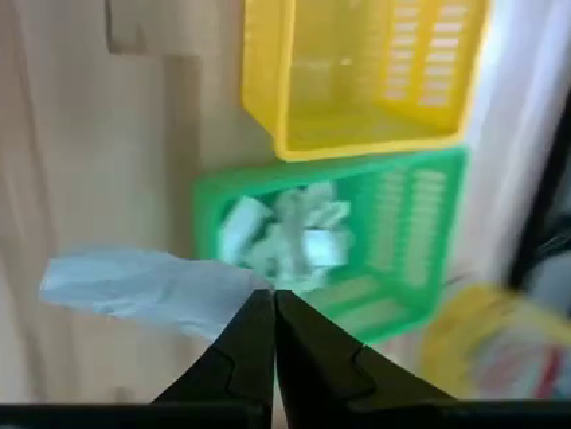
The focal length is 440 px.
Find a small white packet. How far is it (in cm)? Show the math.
Location: (145, 287)
Endpoints: (147, 323), (164, 253)
Size in pixels = sqrt((164 - 147)**2 + (323 - 253)**2) = 72 px
Real size ~ 1.9 cm
Distance from the camera = focal length * real size / size in pixels = 440 * 1.9 / 72 = 11.6 cm
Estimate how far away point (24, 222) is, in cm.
19.8
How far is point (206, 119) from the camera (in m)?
0.219
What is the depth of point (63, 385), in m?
0.240
